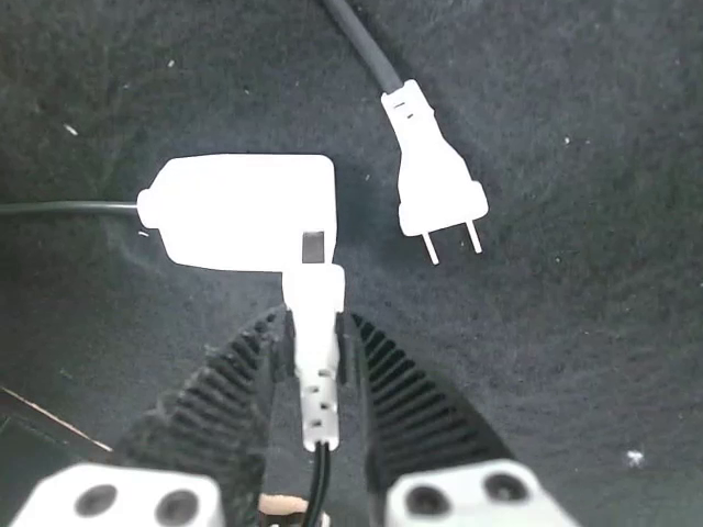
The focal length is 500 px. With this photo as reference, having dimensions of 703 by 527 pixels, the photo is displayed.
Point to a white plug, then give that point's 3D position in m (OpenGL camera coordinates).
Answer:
[316,379], at (-0.007, -0.032, -0.128)

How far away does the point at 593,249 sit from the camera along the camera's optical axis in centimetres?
15.1

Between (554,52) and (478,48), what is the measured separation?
0.018m

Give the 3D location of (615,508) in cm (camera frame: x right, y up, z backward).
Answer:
(12.8, -11.9, -23.6)

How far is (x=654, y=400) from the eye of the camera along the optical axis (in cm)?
18.9

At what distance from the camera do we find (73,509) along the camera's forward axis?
0.071m

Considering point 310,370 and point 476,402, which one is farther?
point 476,402

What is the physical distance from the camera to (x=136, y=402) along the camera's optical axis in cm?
21.9

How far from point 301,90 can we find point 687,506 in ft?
0.836

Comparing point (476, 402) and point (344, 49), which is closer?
point (344, 49)

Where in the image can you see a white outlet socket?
(236, 210)

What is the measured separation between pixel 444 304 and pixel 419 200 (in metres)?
0.048

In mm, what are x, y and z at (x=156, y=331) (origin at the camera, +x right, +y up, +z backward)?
(-72, -29, -191)

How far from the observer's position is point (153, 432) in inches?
3.46

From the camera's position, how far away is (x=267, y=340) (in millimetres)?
115

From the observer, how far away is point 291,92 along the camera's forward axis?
0.130 meters

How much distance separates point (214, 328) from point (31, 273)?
0.067 meters

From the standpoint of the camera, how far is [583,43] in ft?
0.385
